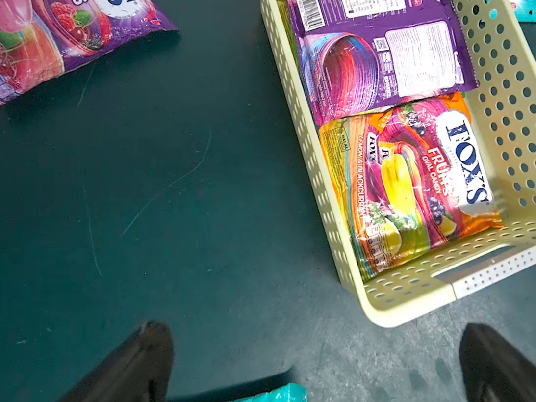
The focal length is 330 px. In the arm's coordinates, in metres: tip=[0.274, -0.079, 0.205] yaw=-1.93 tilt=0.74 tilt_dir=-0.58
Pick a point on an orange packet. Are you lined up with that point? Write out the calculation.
Orange packet: pixel (411, 177)
Going straight down, the gripper lands at: (271, 280)
Error right in the picture: about 0.122 m
Error up in the picture: about 0.082 m
Picture right, in the arm's axes = (cos(yaw), sin(yaw)) = (cos(-1.93), sin(-1.93)) = (-0.352, -0.936)
Picture up, in the arm's axes = (-sin(yaw), cos(yaw)) = (0.936, -0.352)
Move = error right * picture right + error up * picture up = 0.122 * (-0.352, -0.936) + 0.082 * (0.936, -0.352) = (0.034, -0.143) m
Target = tip + move = (0.274, -0.079) + (0.034, -0.143) = (0.308, -0.222) m
Length of the move = sqrt(0.034^2 + (-0.143)^2) = 0.147 m
Lined up (within 0.02 m)? 0.147 >= 0.02, so no
